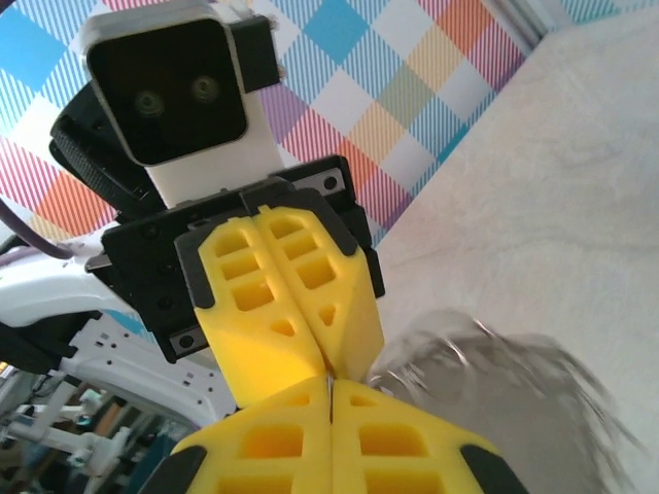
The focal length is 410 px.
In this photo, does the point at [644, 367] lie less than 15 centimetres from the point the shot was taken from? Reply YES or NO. NO
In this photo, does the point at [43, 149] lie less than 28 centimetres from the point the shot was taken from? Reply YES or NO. NO
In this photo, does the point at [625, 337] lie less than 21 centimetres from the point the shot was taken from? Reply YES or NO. NO
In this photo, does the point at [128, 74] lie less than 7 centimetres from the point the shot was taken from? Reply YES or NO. NO
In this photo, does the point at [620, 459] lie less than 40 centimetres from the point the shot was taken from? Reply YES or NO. YES
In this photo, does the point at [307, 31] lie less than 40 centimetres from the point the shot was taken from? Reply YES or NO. NO
